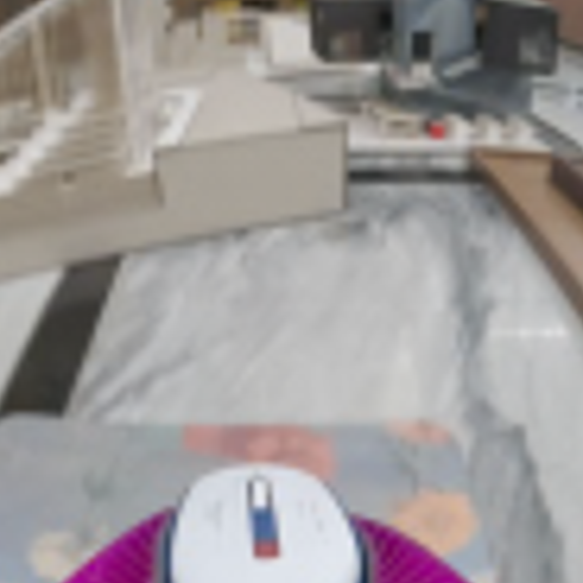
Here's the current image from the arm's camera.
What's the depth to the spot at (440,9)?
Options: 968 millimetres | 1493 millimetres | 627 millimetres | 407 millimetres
627 millimetres

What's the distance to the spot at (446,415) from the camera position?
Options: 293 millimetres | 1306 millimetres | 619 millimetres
293 millimetres

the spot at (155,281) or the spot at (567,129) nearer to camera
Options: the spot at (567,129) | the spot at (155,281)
the spot at (155,281)

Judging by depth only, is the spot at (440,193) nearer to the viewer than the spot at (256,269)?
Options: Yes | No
No

